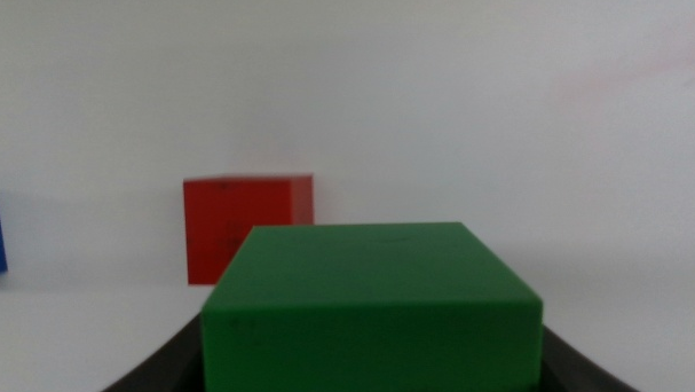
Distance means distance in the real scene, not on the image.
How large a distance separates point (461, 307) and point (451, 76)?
208 mm

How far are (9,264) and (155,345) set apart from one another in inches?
3.84

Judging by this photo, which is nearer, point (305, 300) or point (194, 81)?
point (305, 300)

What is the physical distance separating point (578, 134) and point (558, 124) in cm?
1.2

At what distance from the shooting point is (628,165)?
0.877ft

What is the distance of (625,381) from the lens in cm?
27.1

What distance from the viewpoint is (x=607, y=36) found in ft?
0.875

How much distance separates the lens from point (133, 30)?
28.5 centimetres

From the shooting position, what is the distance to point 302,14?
27.8 centimetres

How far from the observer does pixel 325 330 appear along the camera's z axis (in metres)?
0.081

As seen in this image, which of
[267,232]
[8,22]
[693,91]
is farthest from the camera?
[8,22]

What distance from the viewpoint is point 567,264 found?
271 mm

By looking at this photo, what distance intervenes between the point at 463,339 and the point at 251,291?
0.117 ft

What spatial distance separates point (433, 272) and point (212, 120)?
213 mm

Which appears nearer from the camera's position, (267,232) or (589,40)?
(267,232)

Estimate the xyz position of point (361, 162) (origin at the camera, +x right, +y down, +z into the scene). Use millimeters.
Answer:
(7, -18, 278)

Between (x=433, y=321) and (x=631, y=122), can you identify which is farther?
(x=631, y=122)

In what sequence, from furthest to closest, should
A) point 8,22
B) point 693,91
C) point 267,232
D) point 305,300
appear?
1. point 8,22
2. point 693,91
3. point 267,232
4. point 305,300

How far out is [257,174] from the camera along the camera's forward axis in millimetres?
282

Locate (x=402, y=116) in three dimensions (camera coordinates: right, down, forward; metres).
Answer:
(0.029, -0.042, 0.275)

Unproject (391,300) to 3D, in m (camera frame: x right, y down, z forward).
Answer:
(0.007, 0.017, 0.082)

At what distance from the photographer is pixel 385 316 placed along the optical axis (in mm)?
82

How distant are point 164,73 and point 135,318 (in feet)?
0.453
